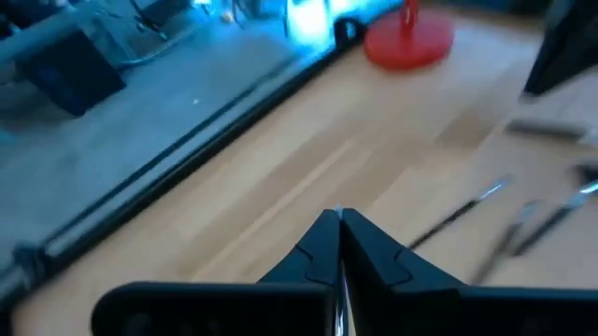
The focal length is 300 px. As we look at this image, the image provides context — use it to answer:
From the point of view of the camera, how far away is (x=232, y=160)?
464 millimetres

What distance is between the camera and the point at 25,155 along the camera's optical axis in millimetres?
2023

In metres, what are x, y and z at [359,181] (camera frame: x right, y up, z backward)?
(0.074, -0.013, -0.393)

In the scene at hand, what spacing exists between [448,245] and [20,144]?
9.294 ft

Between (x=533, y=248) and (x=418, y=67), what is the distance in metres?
0.327

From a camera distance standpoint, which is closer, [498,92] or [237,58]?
[498,92]

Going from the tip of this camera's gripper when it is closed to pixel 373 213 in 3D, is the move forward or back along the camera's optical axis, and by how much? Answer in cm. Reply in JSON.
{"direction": "forward", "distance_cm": 25.1}

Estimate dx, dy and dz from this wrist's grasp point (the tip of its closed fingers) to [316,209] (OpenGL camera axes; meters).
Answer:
(0.008, -0.029, -0.270)

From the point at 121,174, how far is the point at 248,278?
1691 millimetres

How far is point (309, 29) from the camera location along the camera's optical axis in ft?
7.834

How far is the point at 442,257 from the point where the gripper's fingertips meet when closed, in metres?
0.254

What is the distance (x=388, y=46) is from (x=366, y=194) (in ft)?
0.965

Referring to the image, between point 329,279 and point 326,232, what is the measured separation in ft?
0.080

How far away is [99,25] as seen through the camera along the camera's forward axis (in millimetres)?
2308

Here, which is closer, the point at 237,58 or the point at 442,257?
the point at 442,257

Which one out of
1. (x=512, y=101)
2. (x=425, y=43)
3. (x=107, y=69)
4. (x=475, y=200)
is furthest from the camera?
(x=107, y=69)

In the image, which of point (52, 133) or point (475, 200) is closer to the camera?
point (475, 200)

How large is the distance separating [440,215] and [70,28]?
265.1 centimetres

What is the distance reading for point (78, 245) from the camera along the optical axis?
0.405 meters

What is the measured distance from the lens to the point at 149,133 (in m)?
1.922

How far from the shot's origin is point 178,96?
6.997ft

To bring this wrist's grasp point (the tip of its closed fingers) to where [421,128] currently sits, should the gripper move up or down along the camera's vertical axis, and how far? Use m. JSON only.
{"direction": "up", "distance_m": 0.080}

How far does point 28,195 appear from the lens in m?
1.756

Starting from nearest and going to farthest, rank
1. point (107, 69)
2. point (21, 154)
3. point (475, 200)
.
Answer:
point (475, 200)
point (21, 154)
point (107, 69)

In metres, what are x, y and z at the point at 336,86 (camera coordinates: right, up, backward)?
(0.061, 0.148, -0.527)

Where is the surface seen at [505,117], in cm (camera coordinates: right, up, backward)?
(28.0, 7.5, -41.1)

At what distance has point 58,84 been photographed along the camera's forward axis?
212.3cm
